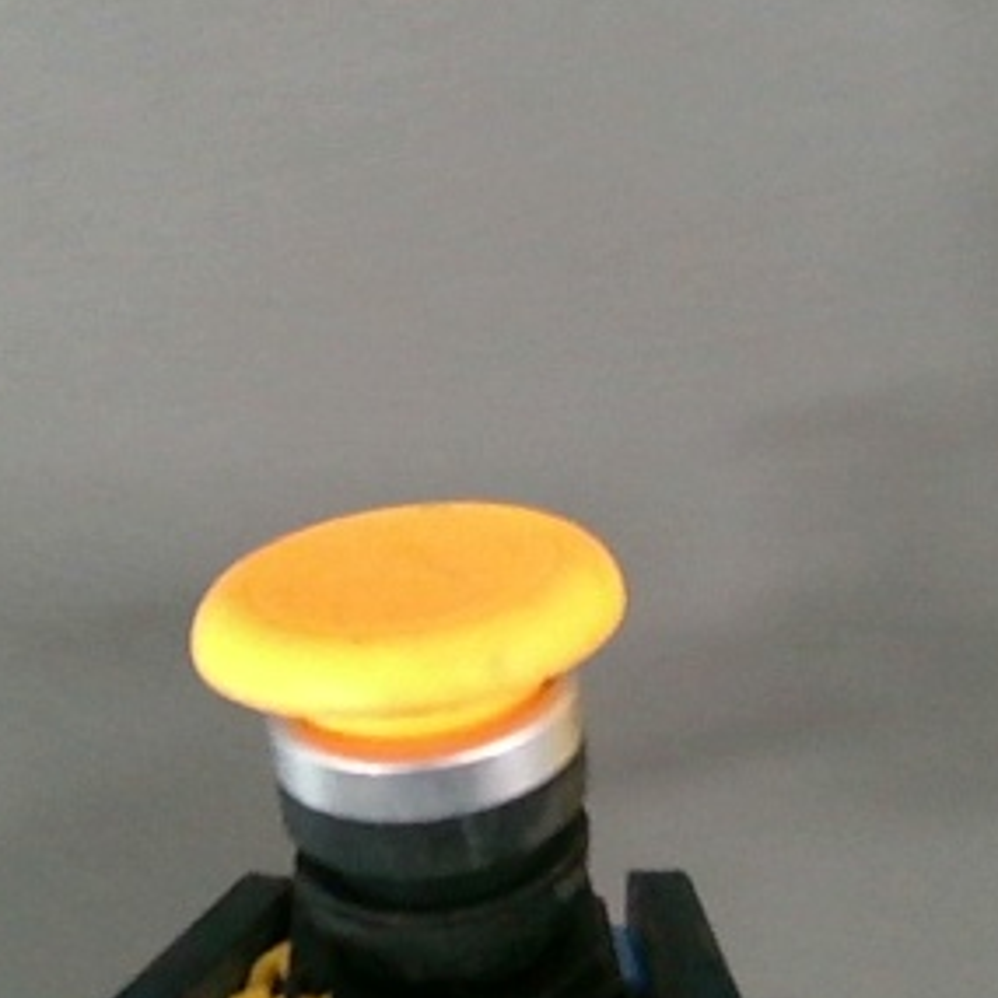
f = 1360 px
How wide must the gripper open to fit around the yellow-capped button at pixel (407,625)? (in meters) roughly 0.041 meters
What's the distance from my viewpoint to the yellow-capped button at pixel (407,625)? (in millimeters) It's about 123 millimeters away.
